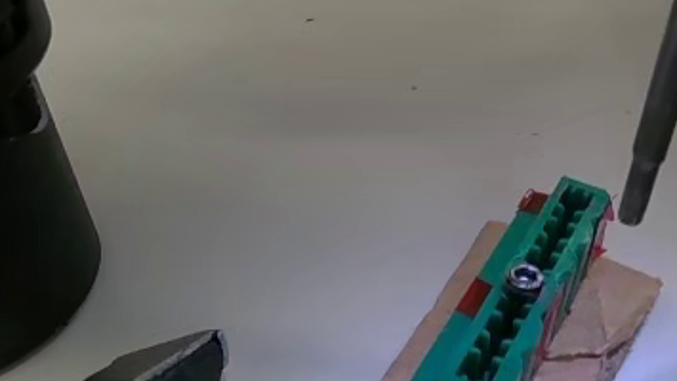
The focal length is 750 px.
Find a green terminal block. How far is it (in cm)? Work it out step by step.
Position in the image: (473, 376)
Edges: (459, 303), (546, 348)
Span in pixels = √((546 - 459)² + (348 - 303)²) = 98 px
Physical span ≈ 1.3 cm
Depth = focal length × physical span / span in pixels = 750 × 1.3 / 98 = 9.9 cm
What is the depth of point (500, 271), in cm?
10.4
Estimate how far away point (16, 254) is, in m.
0.10
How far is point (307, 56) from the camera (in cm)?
16.4
